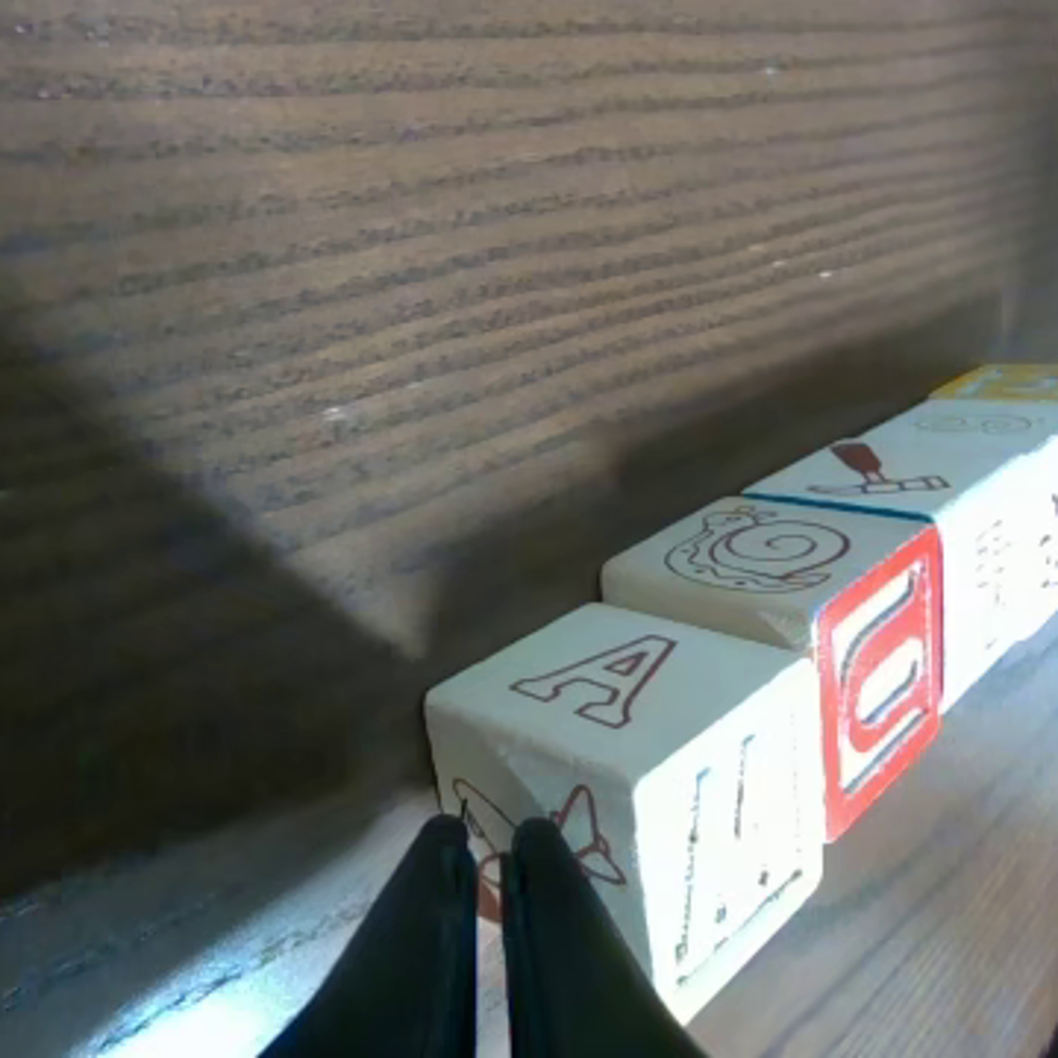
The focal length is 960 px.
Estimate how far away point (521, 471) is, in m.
0.11
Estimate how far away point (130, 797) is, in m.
0.08
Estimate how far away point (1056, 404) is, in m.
0.16
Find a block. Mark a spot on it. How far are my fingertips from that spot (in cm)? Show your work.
Where the fingertips would meet: pixel (483, 868), depth: about 9.5 cm
Block: pixel (624, 730), depth: about 9.3 cm
Ahead = object depth - fingertip depth = 9.3 - 9.5 = -0.2 cm
Right of the fingertips: about 1.4 cm
Down from the fingertips: about -1.4 cm
Total distance = sqrt(ahead^2 + right^2 + down^2) = sqrt((-0.2)^2 + 1.4^2 + (-1.4)^2) = 2.0 cm
